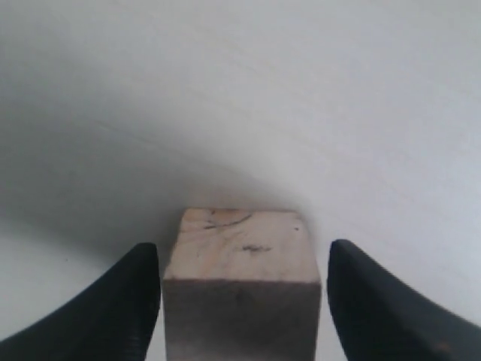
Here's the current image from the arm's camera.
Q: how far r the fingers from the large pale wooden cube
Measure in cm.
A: 2.9 centimeters
